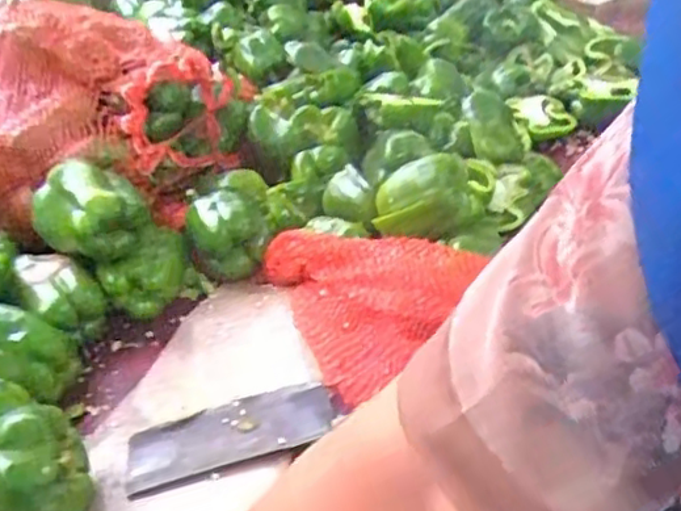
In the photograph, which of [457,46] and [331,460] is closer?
[331,460]

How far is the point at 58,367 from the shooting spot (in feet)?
2.227

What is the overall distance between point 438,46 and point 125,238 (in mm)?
632

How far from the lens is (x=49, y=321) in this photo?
2.331 ft

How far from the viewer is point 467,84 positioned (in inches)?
43.42

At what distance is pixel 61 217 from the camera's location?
2.402 ft

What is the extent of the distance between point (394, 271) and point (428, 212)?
94 millimetres

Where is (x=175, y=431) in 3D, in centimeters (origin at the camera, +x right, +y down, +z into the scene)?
(-13.4, 14.2, 61.7)

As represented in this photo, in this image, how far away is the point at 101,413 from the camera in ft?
2.179

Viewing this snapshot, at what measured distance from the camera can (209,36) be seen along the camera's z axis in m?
1.216

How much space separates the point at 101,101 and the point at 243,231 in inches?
8.91

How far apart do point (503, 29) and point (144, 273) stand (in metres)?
0.697

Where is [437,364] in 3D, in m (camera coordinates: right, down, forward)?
(0.036, 0.040, 0.281)

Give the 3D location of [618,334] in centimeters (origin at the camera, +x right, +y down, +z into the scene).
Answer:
(8.4, 2.4, 23.2)

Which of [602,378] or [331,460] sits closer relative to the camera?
[602,378]

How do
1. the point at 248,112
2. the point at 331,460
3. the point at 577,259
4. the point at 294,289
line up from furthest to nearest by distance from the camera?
the point at 248,112 > the point at 294,289 > the point at 331,460 > the point at 577,259

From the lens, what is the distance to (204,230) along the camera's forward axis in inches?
31.33

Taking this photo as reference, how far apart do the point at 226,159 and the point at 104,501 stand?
482mm

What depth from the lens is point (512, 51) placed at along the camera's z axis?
1153 mm

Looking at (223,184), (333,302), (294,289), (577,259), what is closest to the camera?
(577,259)

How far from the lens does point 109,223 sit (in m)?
0.725

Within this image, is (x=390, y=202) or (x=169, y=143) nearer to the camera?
(x=390, y=202)
